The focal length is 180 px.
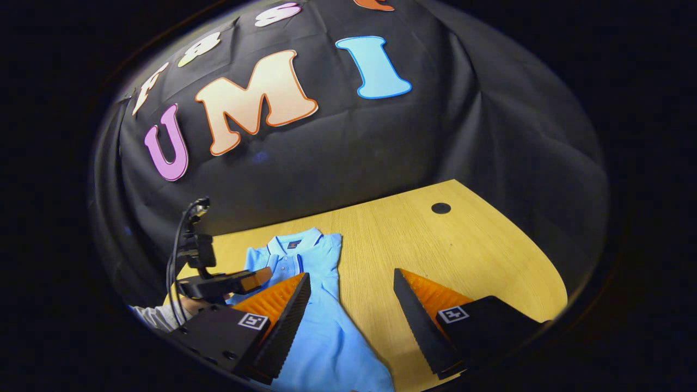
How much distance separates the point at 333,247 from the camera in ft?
1.327

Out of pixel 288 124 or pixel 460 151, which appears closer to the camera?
pixel 288 124

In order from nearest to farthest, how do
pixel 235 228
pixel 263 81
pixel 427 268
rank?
pixel 427 268, pixel 263 81, pixel 235 228

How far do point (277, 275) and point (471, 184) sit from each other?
78.2 centimetres

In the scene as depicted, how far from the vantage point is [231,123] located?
37.1 centimetres

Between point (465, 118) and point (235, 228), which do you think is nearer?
point (465, 118)

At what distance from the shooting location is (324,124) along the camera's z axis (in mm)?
429

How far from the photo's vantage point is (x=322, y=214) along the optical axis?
0.576 meters

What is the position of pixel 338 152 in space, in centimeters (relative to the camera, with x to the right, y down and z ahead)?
(-2.8, -15.3, 47.7)

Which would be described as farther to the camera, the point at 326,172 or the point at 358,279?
the point at 326,172

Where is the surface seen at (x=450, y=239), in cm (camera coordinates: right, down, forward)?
(23.3, 10.1, 34.1)

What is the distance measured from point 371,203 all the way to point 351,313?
0.389 metres

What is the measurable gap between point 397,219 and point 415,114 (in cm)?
36.0

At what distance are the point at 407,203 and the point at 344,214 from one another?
0.198m

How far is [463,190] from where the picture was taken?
487 millimetres

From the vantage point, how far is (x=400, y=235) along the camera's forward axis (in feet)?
1.318

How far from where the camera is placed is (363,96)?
40.1 cm

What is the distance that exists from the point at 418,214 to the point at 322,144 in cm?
34.4

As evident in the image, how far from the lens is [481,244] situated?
0.962 ft

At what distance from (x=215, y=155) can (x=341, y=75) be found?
0.462 m

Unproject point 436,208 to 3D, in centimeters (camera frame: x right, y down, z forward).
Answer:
(24.9, 2.7, 44.8)

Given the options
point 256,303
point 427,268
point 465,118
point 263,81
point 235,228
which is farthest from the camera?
point 235,228

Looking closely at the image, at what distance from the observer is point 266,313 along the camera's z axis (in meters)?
0.074
